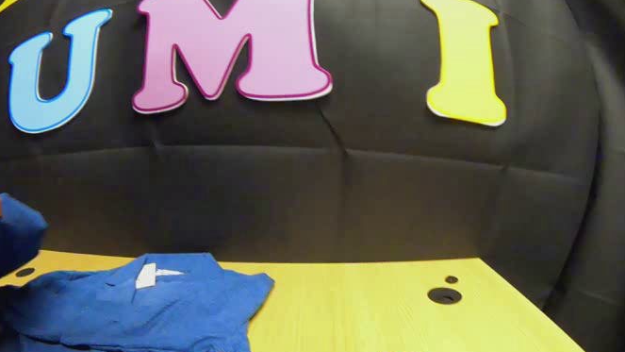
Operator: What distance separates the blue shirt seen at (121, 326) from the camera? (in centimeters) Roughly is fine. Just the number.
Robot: 28
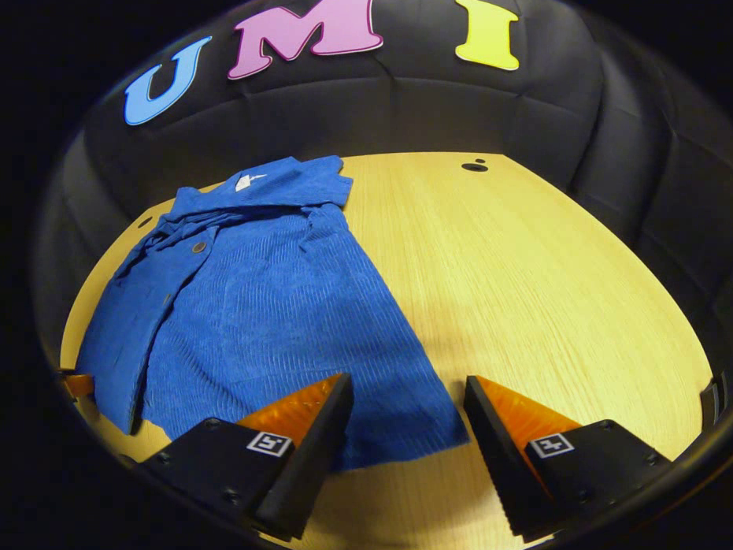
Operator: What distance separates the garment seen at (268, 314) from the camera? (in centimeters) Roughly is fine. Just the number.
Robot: 20
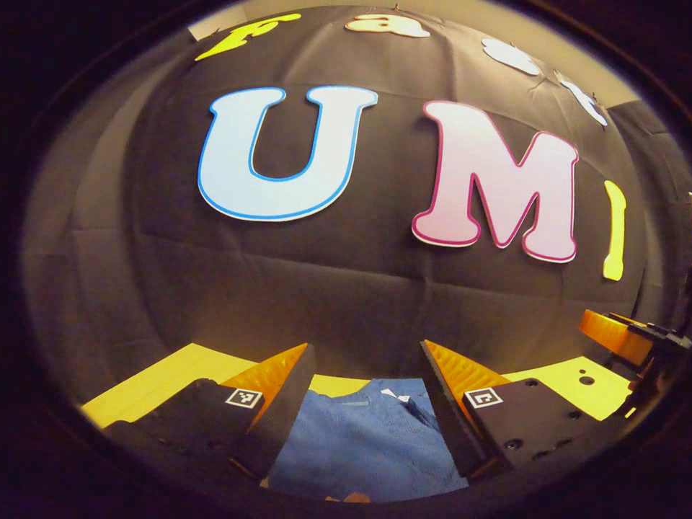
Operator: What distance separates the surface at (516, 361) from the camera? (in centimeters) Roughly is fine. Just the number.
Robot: 34
